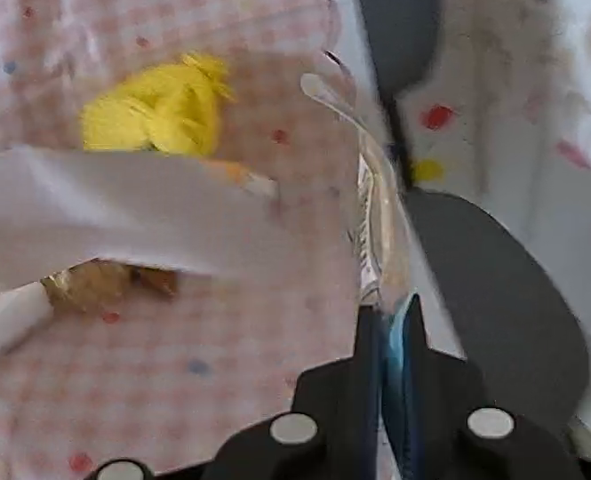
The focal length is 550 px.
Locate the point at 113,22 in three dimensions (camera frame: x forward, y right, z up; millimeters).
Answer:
(502, -191, 212)

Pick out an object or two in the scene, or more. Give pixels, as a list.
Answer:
- clear plastic wrapper (379,204)

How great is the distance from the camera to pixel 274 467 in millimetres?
71

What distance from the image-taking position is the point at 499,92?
2.506 feet

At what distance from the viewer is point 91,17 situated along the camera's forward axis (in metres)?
0.500

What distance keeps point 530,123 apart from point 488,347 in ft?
1.628

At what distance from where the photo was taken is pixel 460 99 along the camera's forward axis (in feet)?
2.731

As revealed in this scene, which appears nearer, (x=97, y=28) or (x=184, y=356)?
(x=184, y=356)

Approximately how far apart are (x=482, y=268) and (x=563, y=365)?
0.112 metres

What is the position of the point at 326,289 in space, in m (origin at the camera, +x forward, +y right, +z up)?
(0.418, 0.023, -0.038)

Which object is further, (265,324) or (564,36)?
(564,36)

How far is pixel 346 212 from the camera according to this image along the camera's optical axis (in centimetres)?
52.4

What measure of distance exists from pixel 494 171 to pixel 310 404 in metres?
0.843

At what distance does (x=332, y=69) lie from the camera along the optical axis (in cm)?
51.9

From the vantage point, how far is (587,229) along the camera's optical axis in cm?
63.2

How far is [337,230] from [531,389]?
24.9 centimetres

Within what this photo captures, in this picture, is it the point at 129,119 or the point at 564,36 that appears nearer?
the point at 129,119

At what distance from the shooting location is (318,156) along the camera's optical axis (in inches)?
21.90
